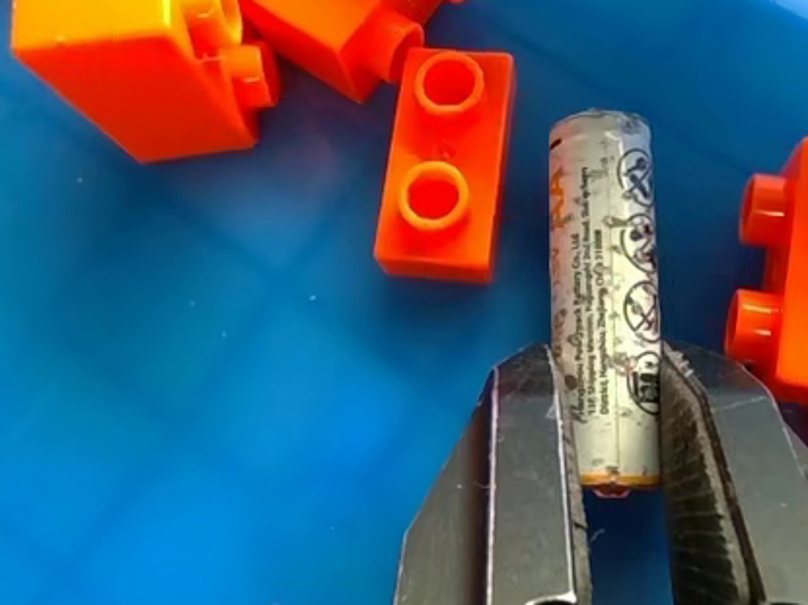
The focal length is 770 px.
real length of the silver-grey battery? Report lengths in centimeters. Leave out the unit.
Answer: 4.9
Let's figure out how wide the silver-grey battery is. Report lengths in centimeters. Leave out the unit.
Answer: 1.3
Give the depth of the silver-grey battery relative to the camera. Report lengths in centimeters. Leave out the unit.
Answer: 9.6
